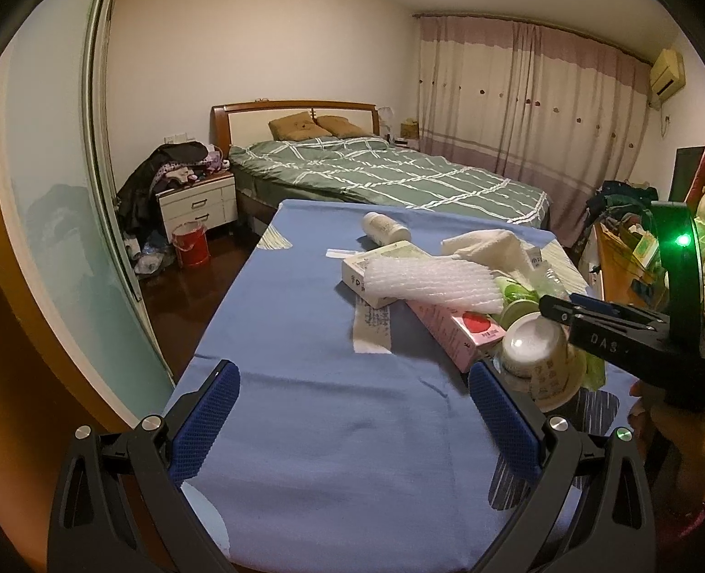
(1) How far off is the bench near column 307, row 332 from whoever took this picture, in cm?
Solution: Roughly 28.8 cm.
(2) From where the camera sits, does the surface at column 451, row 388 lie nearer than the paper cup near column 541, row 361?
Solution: No.
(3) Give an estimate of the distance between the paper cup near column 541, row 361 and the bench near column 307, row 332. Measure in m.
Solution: Roughly 0.225 m.
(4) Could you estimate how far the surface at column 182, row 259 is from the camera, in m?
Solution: Roughly 1.622 m.
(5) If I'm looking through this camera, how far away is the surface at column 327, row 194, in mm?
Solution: Roughly 1307 mm.
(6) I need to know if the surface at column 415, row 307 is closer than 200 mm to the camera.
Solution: No.
